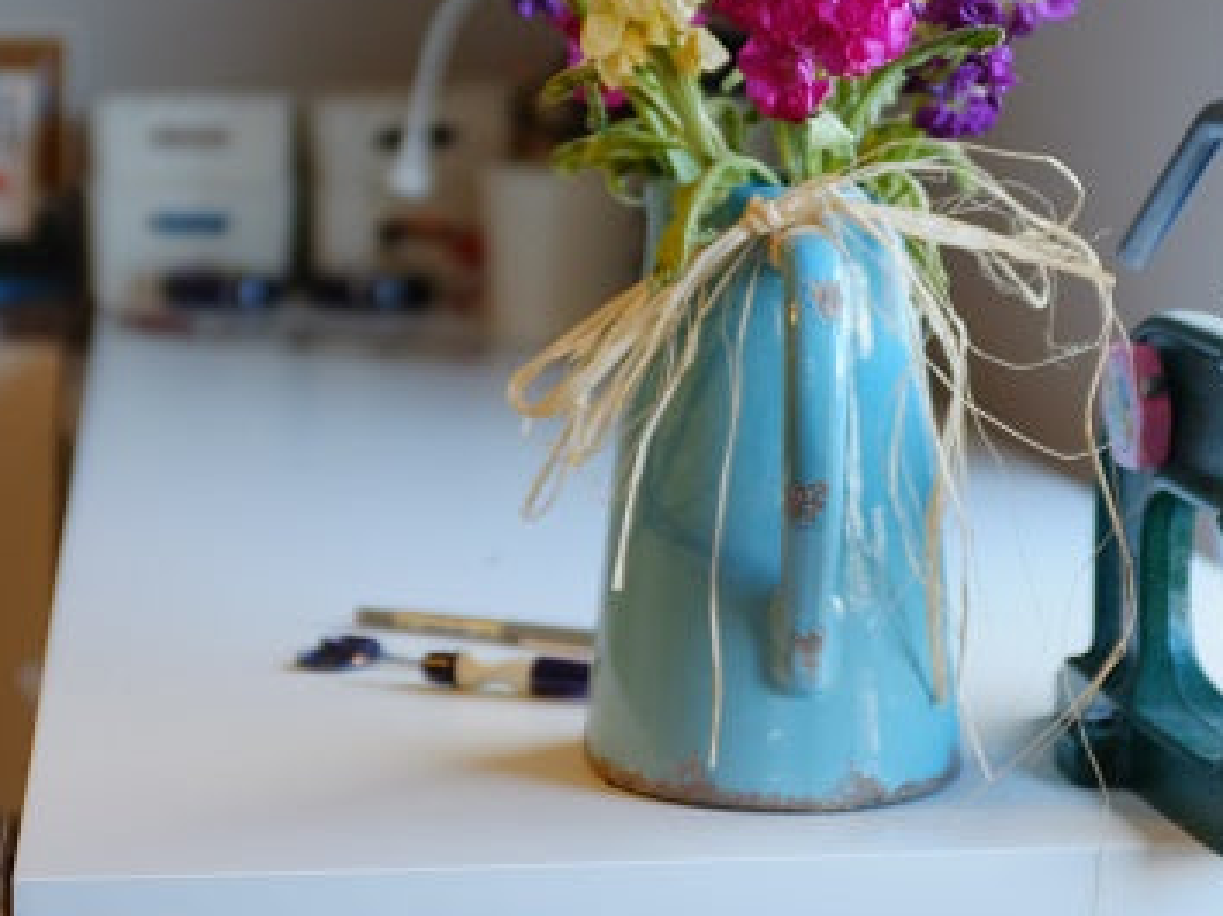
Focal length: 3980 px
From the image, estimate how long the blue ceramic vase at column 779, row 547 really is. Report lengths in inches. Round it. Around 9 inches, longest side.
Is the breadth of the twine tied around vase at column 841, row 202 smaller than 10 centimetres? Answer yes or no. no
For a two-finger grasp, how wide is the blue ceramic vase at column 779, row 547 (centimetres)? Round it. Close to 13 centimetres.
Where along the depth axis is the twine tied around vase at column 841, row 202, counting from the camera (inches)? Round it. 63 inches or so.
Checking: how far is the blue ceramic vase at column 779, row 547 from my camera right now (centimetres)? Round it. I'd estimate 159 centimetres.
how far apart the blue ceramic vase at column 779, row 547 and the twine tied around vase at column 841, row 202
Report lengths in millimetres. My estimate is 141 millimetres.
